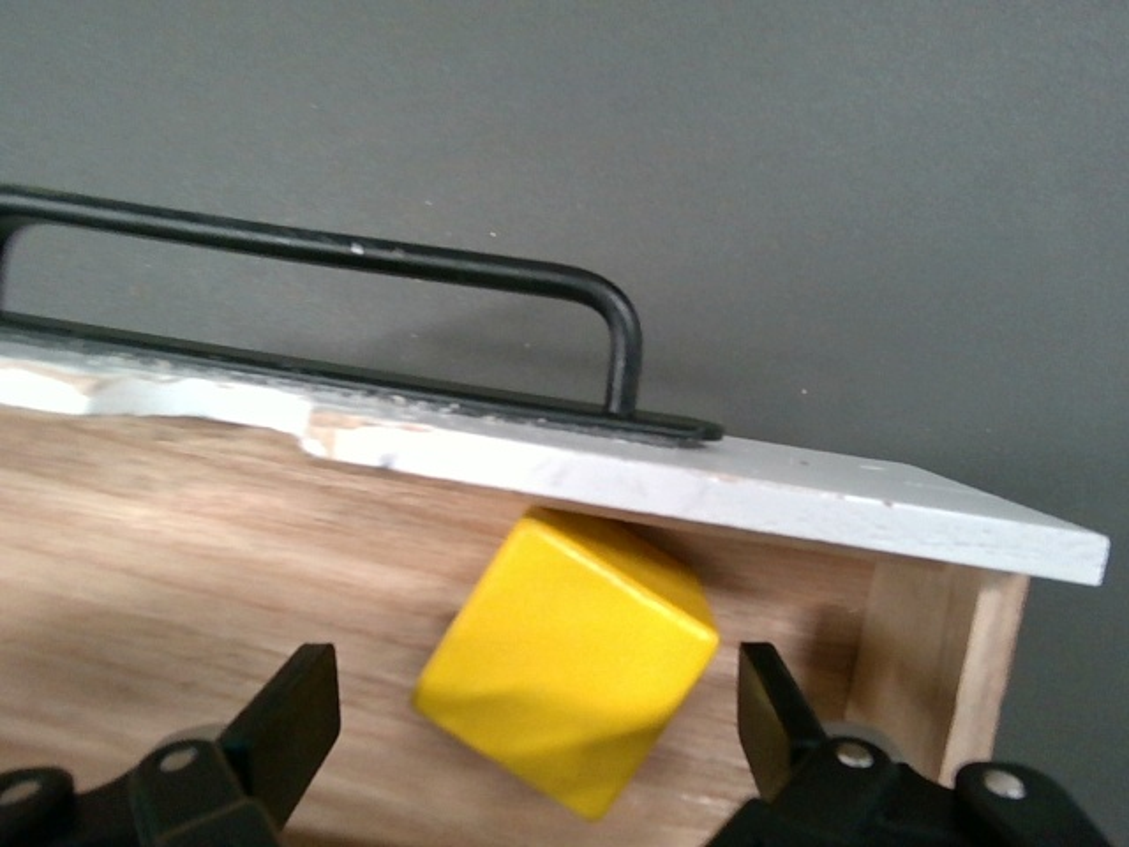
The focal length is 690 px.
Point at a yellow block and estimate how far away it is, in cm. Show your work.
Location: (568, 678)
Edge pixels: (474, 590), (671, 717)
Apparent size = sqrt((671 - 474)^2 + (717 - 590)^2) = 234 px
Actual size ≈ 5.1 cm
Depth = focal length * actual size / apparent size = 690 * 5.1 / 234 = 15.0 cm
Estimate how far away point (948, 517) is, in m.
0.109
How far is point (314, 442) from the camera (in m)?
0.119
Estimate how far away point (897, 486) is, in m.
0.139
